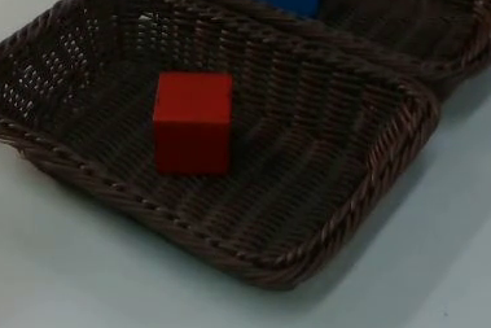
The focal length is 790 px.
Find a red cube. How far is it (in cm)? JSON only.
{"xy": [193, 106], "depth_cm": 51.2}
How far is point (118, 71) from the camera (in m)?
0.622
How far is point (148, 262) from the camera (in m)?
0.509
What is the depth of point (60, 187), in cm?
55.8
